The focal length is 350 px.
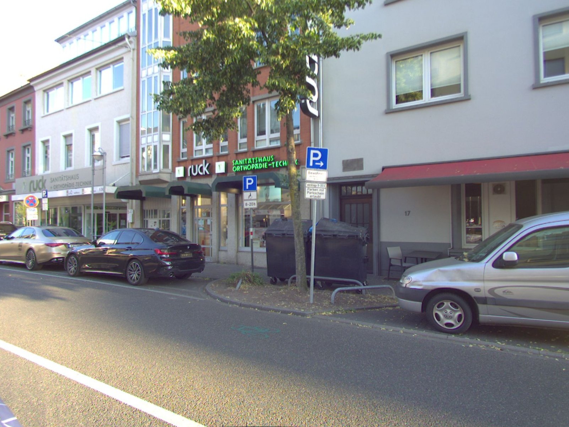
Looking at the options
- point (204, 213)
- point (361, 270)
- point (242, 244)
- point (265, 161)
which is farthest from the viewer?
point (204, 213)

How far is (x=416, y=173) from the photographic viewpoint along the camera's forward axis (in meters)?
8.86

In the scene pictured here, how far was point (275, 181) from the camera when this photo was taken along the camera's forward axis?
10.4 meters

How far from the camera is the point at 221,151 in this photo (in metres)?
13.4

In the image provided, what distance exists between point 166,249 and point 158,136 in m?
7.58

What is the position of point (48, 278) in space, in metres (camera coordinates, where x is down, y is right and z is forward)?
(1.82, -6.83, 9.88)

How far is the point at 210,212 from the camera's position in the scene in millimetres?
13521

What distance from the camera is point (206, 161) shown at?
13.5 metres

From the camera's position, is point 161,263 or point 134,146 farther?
point 134,146

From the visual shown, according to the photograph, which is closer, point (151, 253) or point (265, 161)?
point (151, 253)

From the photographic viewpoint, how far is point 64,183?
54.3 feet

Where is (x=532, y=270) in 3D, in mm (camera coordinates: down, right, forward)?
(699, 3119, 4698)

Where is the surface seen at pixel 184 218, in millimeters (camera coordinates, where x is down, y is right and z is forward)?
(215, -4274, 14856)

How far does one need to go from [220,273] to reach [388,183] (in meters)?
5.80

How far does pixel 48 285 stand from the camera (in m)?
8.25

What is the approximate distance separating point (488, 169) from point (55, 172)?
20780 mm

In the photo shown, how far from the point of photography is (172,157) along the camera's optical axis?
1446 cm

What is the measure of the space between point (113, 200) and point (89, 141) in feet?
14.6

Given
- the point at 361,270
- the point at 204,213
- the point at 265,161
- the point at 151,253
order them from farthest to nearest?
the point at 204,213 > the point at 265,161 > the point at 151,253 > the point at 361,270

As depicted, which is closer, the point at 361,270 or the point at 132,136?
the point at 361,270

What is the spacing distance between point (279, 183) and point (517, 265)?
659 centimetres

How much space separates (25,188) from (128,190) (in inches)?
370

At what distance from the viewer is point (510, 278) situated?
4.78 m
